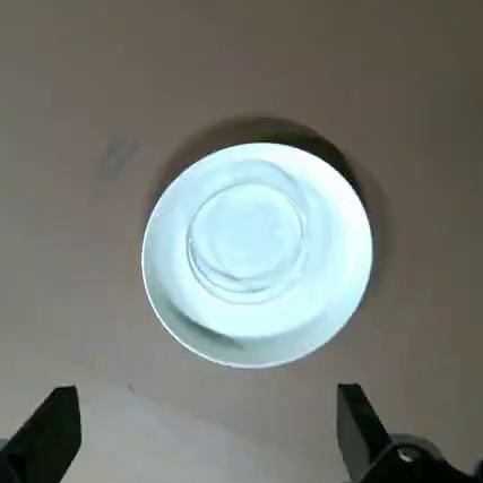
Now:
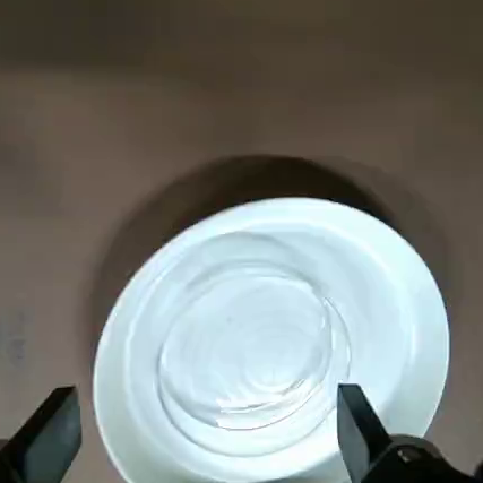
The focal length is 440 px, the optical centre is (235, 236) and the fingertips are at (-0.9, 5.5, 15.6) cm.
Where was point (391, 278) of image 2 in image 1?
[348, 236]
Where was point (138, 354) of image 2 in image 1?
[184, 207]
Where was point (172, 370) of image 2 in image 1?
[196, 228]
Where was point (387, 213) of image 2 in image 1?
[362, 192]
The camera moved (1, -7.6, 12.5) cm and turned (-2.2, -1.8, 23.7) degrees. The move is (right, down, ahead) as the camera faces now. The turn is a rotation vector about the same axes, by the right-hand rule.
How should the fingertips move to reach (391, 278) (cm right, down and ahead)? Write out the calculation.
In image 1: (348, 236)
Lens distortion: small
Corrected for the turn = (348, 236) rotated by (2.2, 1.8, -23.7) degrees = (350, 171)
Disparity in y = 171 - 278 = -107 px
Pixels from centre = 171 - 236 = -65 px
Depth = (focal length * move down - pixels from centre * move ahead) / disparity = (440 * (-7.6) - (-65) * 12.5) / (-107) = (-3344 - (-812.5)) / (-107) = -2531.5 / (-107) = 23.7 cm
Right of the camera = (x - centre x) * depth / focal length = (391 - 235) * 23.7 / 440 = 8.4 cm
Down from the camera = (y - centre y) * depth / focal length = (278 - 236) * 23.7 / 440 = 2.3 cm
From the fingertips = (right, down, depth) - fingertips = (8.4, 2.3, 23.7) - (-0.9, 5.5, 15.6) = (9.3, -3.2, 8.1) cm
Is that point where the fingertips would close? no
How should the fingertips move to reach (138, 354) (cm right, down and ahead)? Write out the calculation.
In image 1: (184, 207)
Lens distortion: small
Corrected for the turn = (184, 207) rotated by (2.2, 1.8, -23.7) degrees = (187, 211)
Disparity in y = 211 - 354 = -143 px
Pixels from centre = 211 - 236 = -25 px
Depth = (focal length * move down - pixels from centre * move ahead) / disparity = (440 * (-7.6) - (-25) * 12.5) / (-143) = (-3344 - (-312.5)) / (-143) = -3031.5 / (-143) = 21.2 cm
Right of the camera = (x - centre x) * depth / focal length = (138 - 235) * 21.2 / 440 = -4.7 cm
Down from the camera = (y - centre y) * depth / focal length = (354 - 236) * 21.2 / 440 = 5.7 cm
From the fingertips = (right, down, depth) - fingertips = (-4.7, 5.7, 21.2) - (-0.9, 5.5, 15.6) = (-3.8, 0.2, 5.6) cm
Is that point where the fingertips would close? no
